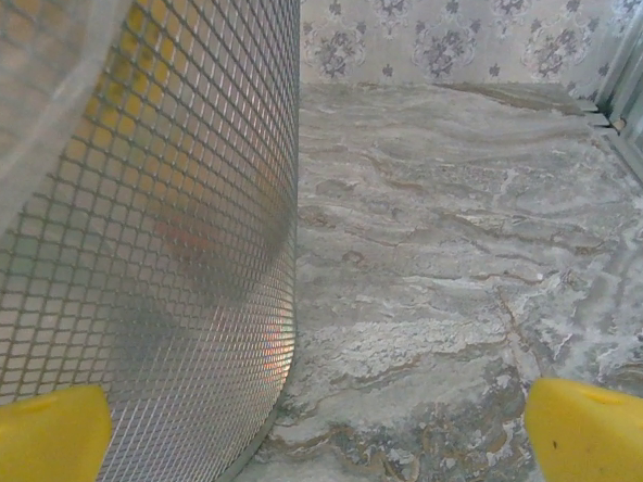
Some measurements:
Q1. What depth would a depth sensor at the camera report for pixel 401,93? (in m) Number only.
A1. 0.460

Q2. the depth at pixel 389,414? (in m) Number only.
A2. 0.220

Q3. For pixel 579,430 and pixel 461,370, which is farther from the camera?
A3. pixel 461,370

Q4. Find the distance between pixel 475,468 and pixel 530,332. (in m) Number only.
A4. 0.090

